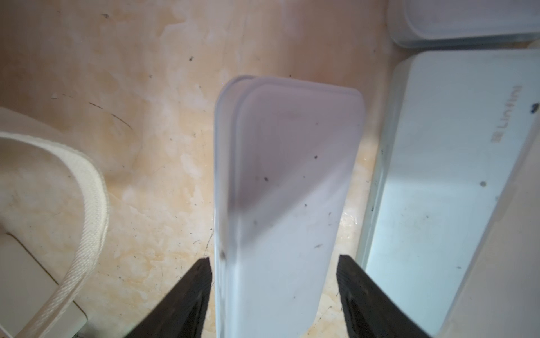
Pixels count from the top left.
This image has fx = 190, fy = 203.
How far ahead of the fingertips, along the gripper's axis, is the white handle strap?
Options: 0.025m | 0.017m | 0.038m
0.038m
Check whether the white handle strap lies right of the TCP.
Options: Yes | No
No
